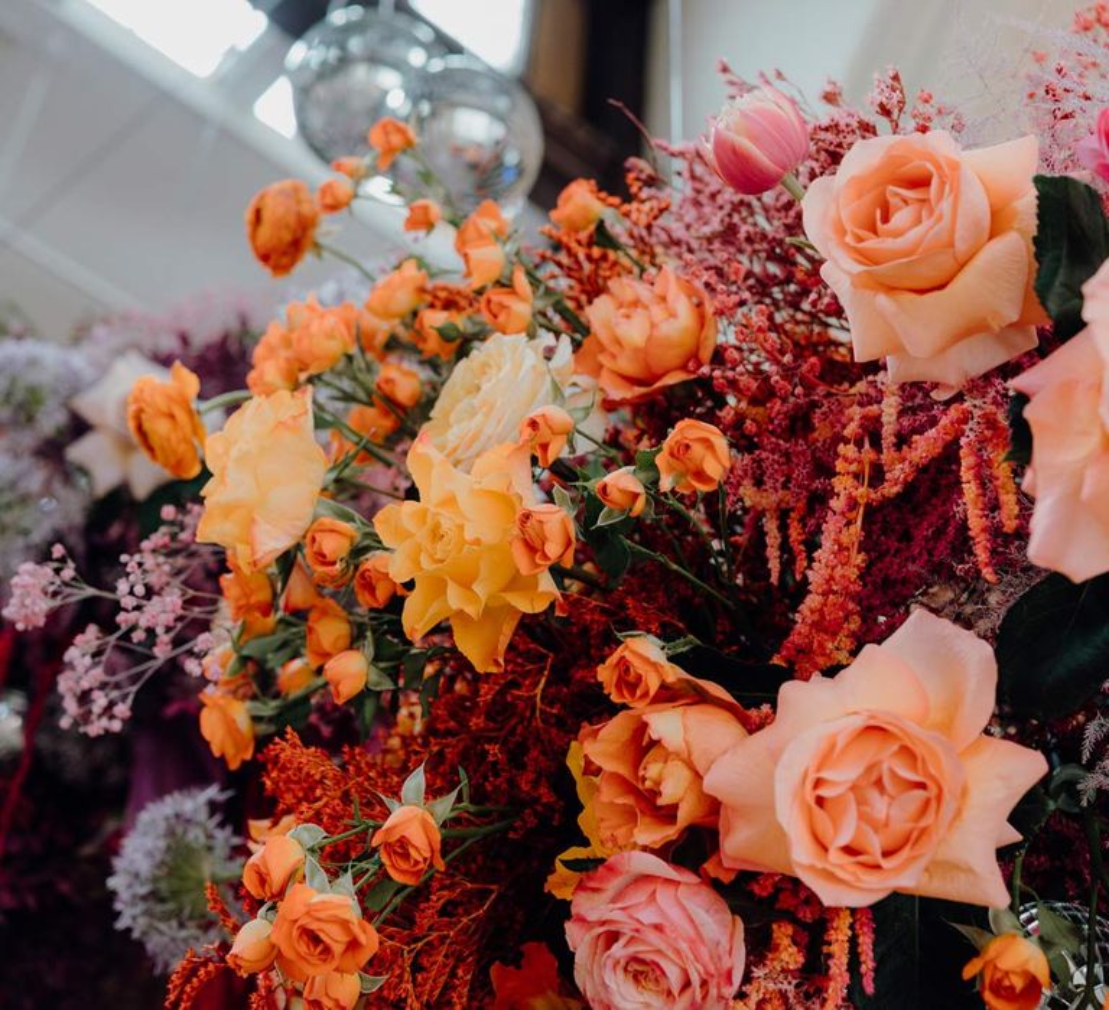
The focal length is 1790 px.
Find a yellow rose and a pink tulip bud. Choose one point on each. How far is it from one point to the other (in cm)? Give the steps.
Yellow rose: pixel (464, 549), depth ≈ 65.0 cm
Pink tulip bud: pixel (757, 140), depth ≈ 66.7 cm
Offset in the image plane ≈ 18.6 cm
Depth offset = 66.7 − 65.0 = 1.7 cm
Straight-line distance = √(offset in the image plane² + depth offset²) = √(18.6² + 1.7²) = 18.7 cm
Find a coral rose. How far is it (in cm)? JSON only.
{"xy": [881, 775], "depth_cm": 58.3}
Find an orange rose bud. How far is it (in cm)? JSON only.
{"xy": [168, 420], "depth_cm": 78.6}
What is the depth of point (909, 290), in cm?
62.1
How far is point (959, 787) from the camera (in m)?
0.58
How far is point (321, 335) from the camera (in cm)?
79.7
